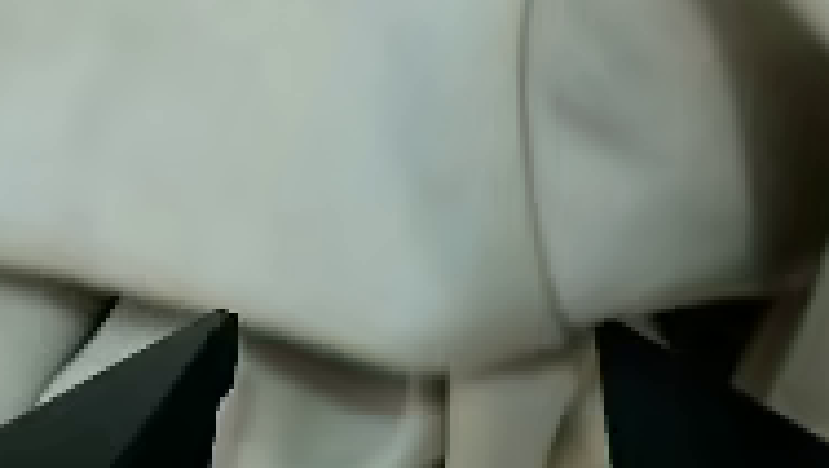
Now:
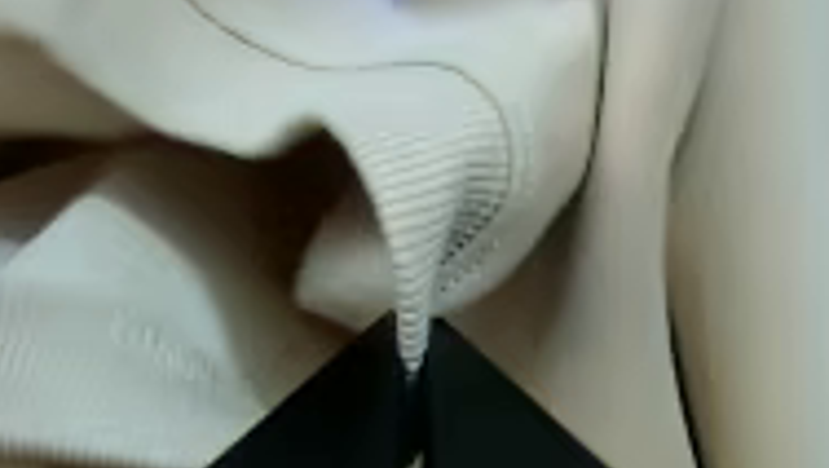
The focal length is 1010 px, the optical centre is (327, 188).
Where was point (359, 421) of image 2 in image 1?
on the gripper
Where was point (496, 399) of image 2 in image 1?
on the gripper
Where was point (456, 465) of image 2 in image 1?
on the gripper
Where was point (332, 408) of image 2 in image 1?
on the gripper
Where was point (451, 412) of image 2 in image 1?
on the gripper
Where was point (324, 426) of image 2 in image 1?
on the gripper
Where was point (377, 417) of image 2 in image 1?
on the gripper
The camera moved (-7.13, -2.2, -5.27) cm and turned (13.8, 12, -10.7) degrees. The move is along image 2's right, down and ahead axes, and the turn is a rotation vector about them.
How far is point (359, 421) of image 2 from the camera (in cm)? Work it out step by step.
In image 1: it moves with the camera, so can't triangulate
Depth by eye: about 12.1 cm
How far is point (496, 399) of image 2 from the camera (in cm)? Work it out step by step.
In image 1: it moves with the camera, so can't triangulate
Depth by eye: about 12.8 cm
